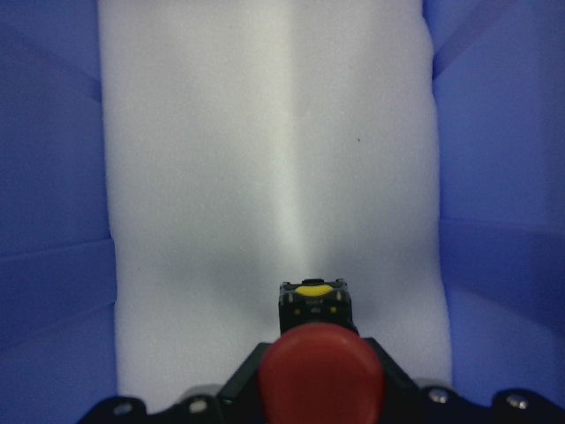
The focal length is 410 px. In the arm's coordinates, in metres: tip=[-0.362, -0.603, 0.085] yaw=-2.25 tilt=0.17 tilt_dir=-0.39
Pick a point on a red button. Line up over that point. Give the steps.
Red button: at (320, 373)
Spot straight below the gripper: (315, 362)
Offset right in the image ≈ 0.001 m
Offset up in the image ≈ 0.010 m, after correcting for the viewing angle (in raw pixels, the point is below the landing spot)
Image right, in the arm's axes = (cos(yaw), sin(yaw)) = (cos(-2.25), sin(-2.25)) = (-0.628, -0.778)
Image up, in the arm's axes = (-sin(yaw), cos(yaw)) = (0.778, -0.628)
Move = offset right × image right + offset up × image up = 0.001 × (-0.628, -0.778) + 0.010 × (0.778, -0.628) = (0.007, -0.007) m
Goal = tip + move = (-0.362, -0.603) + (0.007, -0.007) = (-0.355, -0.610) m
Distance to move = √(0.007² + (-0.007)²) = 0.010 m
Lined up to begin with (within 0.02 m)? 0.010 < 0.02, so yes
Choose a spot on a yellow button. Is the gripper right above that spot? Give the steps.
Yellow button: at (306, 291)
Spot straight below the gripper: (315, 362)
Offset right in the image ≈ -0.003 m
Offset up in the image ≈ 0.029 m
Image right, in the arm's axes = (cos(yaw), sin(yaw)) = (cos(-2.25), sin(-2.25)) = (-0.628, -0.778)
Image up, in the arm's axes = (-sin(yaw), cos(yaw)) = (0.778, -0.628)
Move = offset right × image right + offset up × image up = -0.003 × (-0.628, -0.778) + 0.029 × (0.778, -0.628) = (0.024, -0.016) m
Goal = tip + move = (-0.362, -0.603) + (0.024, -0.016) = (-0.338, -0.619) m
Distance to move = √(0.024² + (-0.016)²) = 0.029 m
Lined up (within 0.02 m)? 0.029 ≥ 0.02, so no
